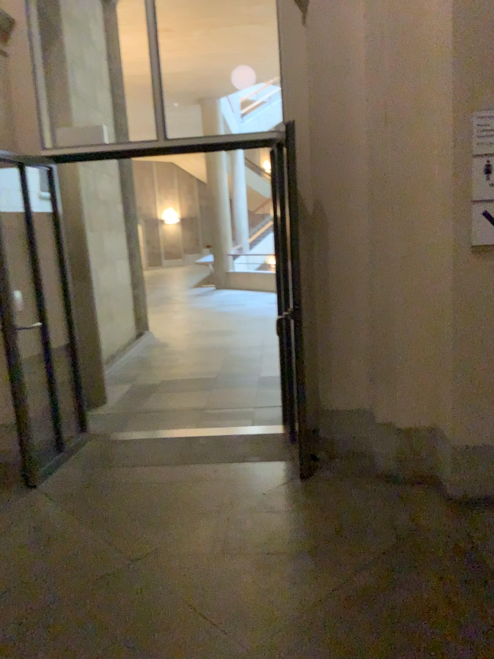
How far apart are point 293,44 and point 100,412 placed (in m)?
3.29

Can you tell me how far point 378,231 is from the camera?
3211 millimetres

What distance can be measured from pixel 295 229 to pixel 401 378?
108cm

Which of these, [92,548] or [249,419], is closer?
[92,548]

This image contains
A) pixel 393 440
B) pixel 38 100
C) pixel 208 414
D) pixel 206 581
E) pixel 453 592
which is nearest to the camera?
pixel 453 592

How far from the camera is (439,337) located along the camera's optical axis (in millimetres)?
2953

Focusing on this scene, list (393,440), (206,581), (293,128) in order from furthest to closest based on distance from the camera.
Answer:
(393,440)
(293,128)
(206,581)

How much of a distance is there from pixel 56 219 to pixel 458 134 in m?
2.82

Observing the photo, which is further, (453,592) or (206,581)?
(206,581)

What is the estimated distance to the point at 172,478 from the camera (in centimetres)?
352

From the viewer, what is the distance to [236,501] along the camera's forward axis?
3.17m

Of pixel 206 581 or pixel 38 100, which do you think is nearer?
pixel 206 581

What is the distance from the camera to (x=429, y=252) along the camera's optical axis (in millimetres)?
2941

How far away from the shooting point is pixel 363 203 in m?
3.24

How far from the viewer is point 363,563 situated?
2.52 metres

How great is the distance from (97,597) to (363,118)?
9.20 ft

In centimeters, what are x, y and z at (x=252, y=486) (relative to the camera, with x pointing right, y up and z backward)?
(3, -96, -335)

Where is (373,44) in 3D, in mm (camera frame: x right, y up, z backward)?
(686, 1556, -3029)

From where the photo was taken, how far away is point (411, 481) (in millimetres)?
3232

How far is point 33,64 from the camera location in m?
3.95

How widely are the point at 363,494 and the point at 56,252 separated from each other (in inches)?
109

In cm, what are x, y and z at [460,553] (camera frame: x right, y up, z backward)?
(98, -104, -255)

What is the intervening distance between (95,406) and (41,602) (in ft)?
8.57
